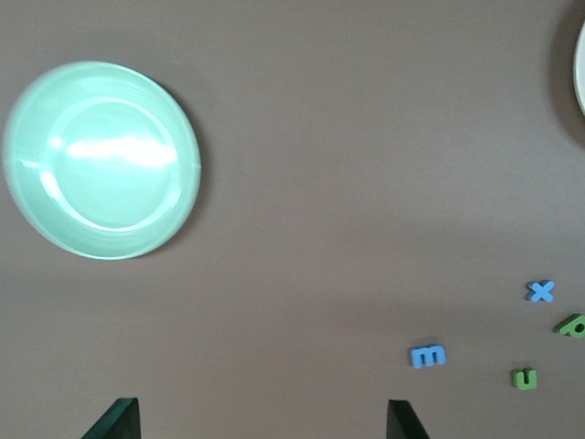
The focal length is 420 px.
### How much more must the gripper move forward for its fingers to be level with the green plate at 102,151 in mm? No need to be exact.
~301 millimetres

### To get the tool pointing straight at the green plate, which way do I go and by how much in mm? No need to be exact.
left 192 millimetres, up 159 millimetres

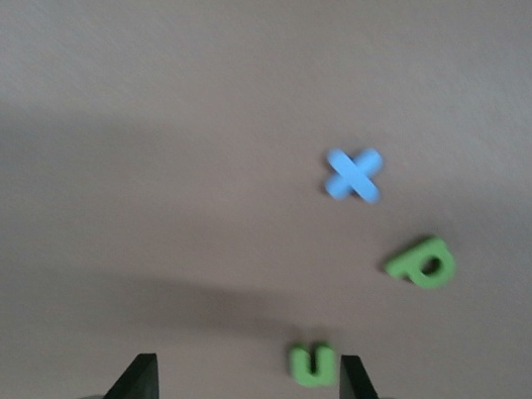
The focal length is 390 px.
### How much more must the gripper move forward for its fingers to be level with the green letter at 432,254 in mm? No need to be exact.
~39 millimetres

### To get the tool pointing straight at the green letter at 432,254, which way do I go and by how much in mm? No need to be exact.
right 92 millimetres, up 50 millimetres

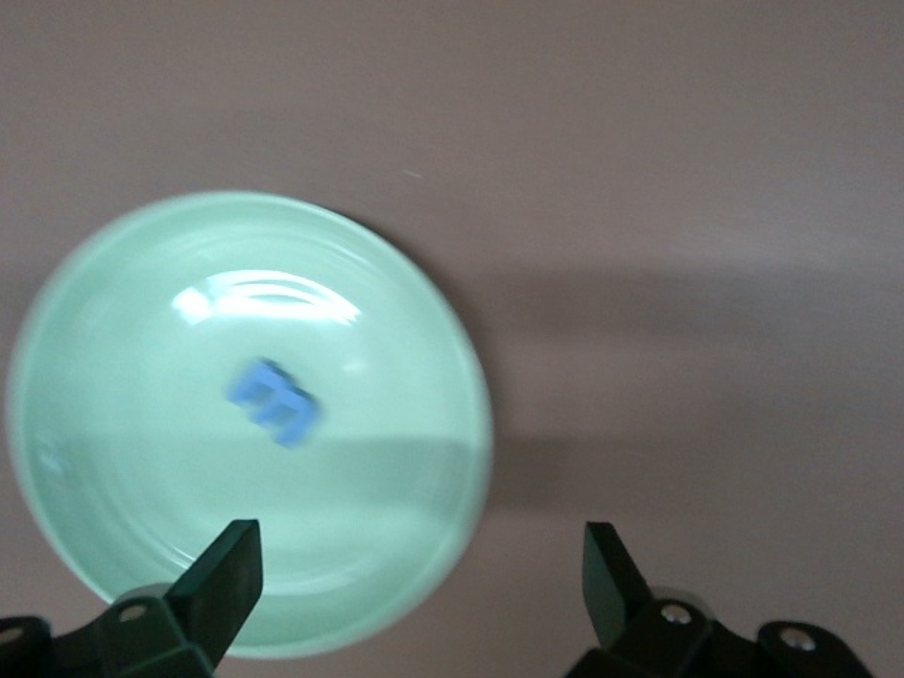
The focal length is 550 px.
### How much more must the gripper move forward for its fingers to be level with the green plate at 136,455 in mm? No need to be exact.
~86 millimetres

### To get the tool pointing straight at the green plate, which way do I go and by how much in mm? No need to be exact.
left 137 millimetres, up 4 millimetres

